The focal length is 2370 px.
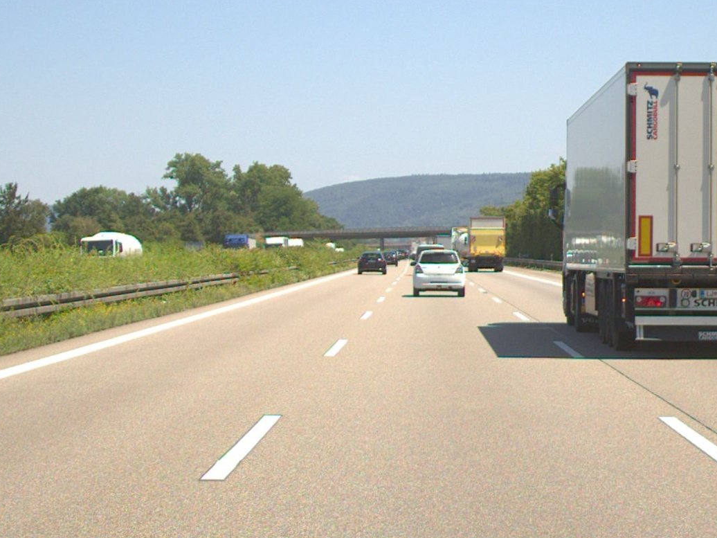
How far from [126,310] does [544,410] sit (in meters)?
23.2

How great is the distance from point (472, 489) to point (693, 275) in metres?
16.7

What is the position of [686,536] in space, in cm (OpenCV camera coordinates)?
(173, 140, 1243)

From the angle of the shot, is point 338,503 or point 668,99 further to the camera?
point 668,99

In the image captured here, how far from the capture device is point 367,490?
14.8 m

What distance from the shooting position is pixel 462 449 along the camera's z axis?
1792 cm

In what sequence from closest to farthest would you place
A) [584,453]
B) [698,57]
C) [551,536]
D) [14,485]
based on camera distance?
[551,536] → [14,485] → [584,453] → [698,57]

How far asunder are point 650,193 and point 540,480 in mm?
16282

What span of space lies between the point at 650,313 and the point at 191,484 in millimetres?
19301

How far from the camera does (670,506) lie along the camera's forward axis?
13.9m

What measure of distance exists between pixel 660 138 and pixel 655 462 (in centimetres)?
1447

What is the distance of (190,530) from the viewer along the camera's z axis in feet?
41.5

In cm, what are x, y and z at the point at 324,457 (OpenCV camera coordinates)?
(-24, 135, 1718)

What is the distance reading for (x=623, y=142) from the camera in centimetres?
3700

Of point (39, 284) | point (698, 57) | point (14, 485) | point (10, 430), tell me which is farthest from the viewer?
point (39, 284)

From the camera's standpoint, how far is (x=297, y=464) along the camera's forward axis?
16.6 metres

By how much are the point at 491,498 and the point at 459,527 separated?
151 cm

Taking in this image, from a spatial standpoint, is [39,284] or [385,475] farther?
[39,284]

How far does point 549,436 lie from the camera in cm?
1908

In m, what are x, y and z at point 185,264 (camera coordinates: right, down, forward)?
(-4.30, -0.12, 59.02)

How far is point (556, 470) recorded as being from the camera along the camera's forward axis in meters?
16.1

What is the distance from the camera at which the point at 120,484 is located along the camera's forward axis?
1515 centimetres
